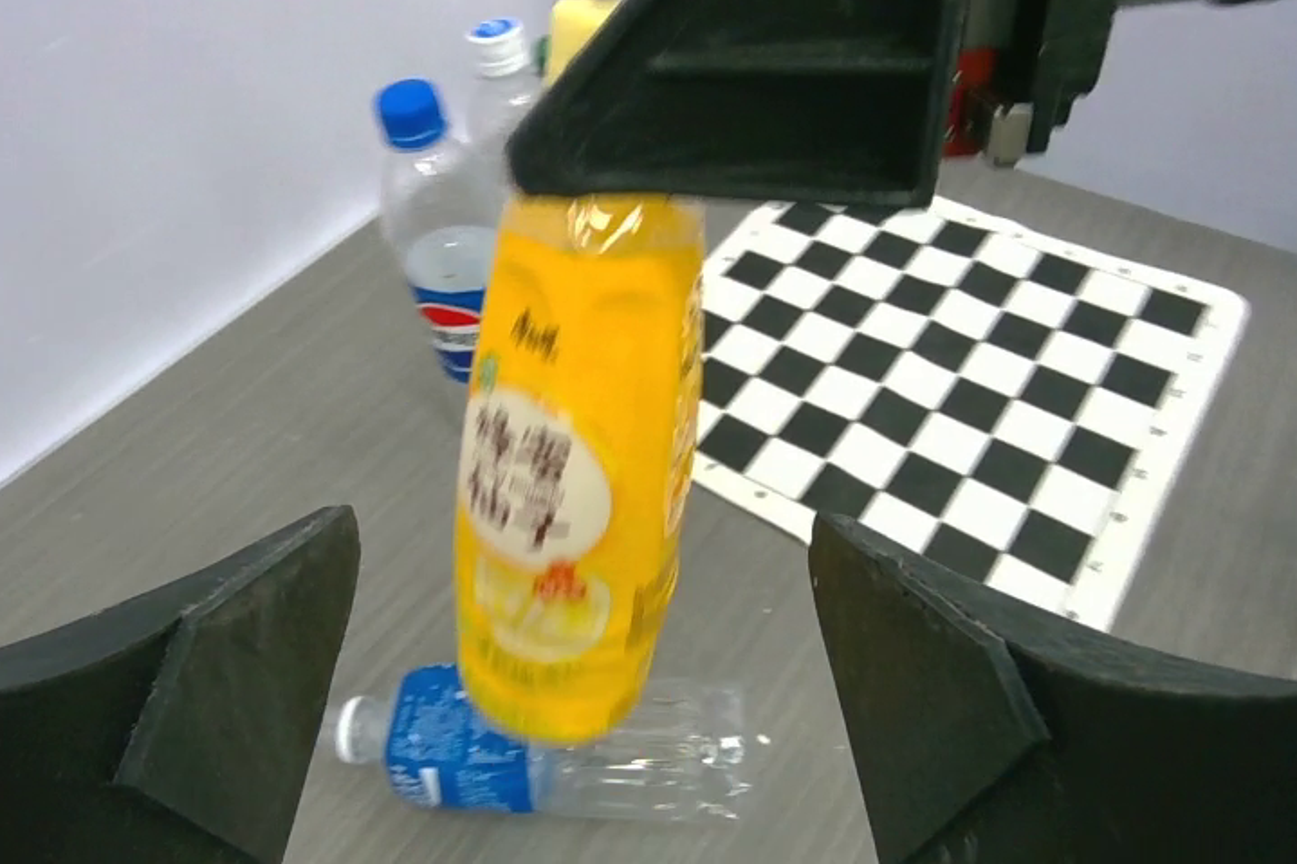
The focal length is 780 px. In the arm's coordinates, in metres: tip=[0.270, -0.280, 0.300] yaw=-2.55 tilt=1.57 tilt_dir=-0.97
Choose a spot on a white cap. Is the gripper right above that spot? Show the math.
White cap: at (496, 38)
Going straight down, the gripper lands at: (660, 856)
Gap right in the picture: about -0.058 m
Gap up in the picture: about 0.363 m
Picture right, in the arm's axes = (cos(yaw), sin(yaw)) = (cos(-2.55), sin(-2.55)) = (-0.830, -0.558)
Picture up, in the arm's axes = (-sin(yaw), cos(yaw)) = (0.558, -0.830)
Move = gap right * picture right + gap up * picture up = -0.058 * (-0.830, -0.558) + 0.363 * (0.558, -0.830) = (0.251, -0.269) m
New position = tip + move = (0.270, -0.280) + (0.251, -0.269) = (0.521, -0.549) m
Length of the move = sqrt(0.251^2 + (-0.269)^2) = 0.368 m
Lined up (within 0.02 m)? 0.368 >= 0.02, so no
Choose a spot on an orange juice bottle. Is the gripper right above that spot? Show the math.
Orange juice bottle: at (587, 367)
Going straight down, the gripper lands at: (660, 856)
Gap right in the picture: about 0.002 m
Gap up in the picture: about 0.046 m
Picture right, in the arm's axes = (cos(yaw), sin(yaw)) = (cos(-2.55), sin(-2.55)) = (-0.830, -0.558)
Picture up, in the arm's axes = (-sin(yaw), cos(yaw)) = (0.558, -0.830)
Move = gap right * picture right + gap up * picture up = 0.002 * (-0.830, -0.558) + 0.046 * (0.558, -0.830) = (0.024, -0.039) m
New position = tip + move = (0.270, -0.280) + (0.024, -0.039) = (0.294, -0.319) m
Length of the move = sqrt(0.024^2 + (-0.039)^2) = 0.046 m
Lined up (within 0.02 m)? 0.046 >= 0.02, so no
